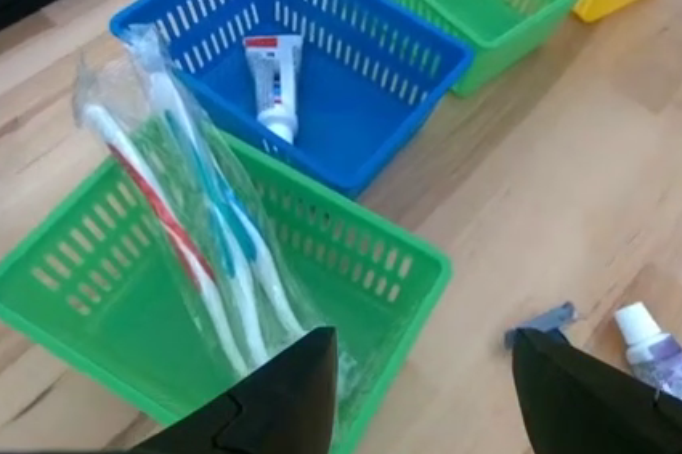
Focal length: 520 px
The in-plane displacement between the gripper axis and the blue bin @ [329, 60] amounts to 44 millimetres to the left and 65 millimetres up.
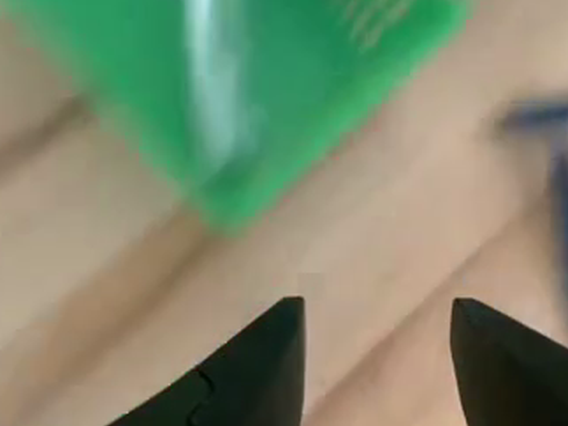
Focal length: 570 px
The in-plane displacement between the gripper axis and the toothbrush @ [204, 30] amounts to 59 millimetres to the left and 52 millimetres up.
